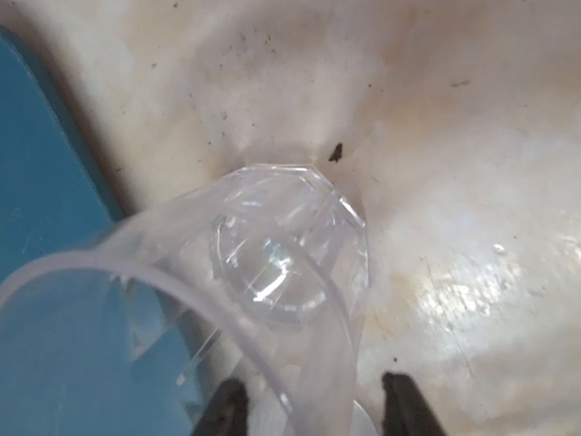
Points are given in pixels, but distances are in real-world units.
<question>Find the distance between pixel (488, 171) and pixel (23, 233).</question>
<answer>roughly 0.204 m</answer>
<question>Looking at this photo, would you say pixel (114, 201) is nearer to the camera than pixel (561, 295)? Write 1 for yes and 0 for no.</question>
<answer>0</answer>
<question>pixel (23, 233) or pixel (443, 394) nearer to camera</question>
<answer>pixel (443, 394)</answer>
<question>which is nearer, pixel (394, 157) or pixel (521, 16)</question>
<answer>pixel (521, 16)</answer>
